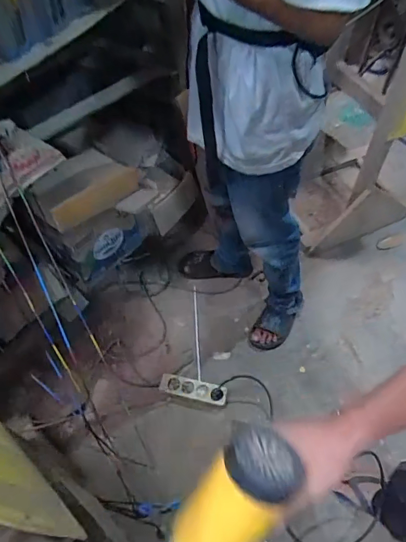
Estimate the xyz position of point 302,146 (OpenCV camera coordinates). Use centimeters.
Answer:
(19.7, -24.6, 82.0)

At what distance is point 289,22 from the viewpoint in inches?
23.85

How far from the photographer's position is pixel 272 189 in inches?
36.30

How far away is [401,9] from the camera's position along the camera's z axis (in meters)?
1.207

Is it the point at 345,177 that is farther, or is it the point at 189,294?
the point at 345,177

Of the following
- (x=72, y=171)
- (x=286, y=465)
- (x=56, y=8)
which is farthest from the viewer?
(x=72, y=171)

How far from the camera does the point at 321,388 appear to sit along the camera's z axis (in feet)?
4.329

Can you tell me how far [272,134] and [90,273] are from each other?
0.860 m

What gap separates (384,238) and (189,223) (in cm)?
78.2

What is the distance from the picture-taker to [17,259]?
1.114 meters

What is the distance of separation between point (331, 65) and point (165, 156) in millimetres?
663

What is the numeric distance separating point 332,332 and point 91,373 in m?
0.794

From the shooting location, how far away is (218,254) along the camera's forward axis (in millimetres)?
1465

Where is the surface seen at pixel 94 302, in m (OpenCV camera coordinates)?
(-0.389, 0.113, 1.495)

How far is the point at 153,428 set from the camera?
1214 millimetres

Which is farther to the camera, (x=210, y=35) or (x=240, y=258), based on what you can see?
(x=240, y=258)

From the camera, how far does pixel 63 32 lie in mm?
1068

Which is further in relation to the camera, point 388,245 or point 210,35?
point 388,245

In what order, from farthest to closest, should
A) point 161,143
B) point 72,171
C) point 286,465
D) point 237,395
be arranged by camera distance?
point 161,143 > point 237,395 > point 72,171 > point 286,465

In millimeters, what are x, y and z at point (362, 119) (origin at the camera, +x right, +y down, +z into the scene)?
(848, -807, 2209)

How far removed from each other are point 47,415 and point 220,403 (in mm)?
552

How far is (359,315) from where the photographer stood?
1.448 m

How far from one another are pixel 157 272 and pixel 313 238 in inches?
24.56
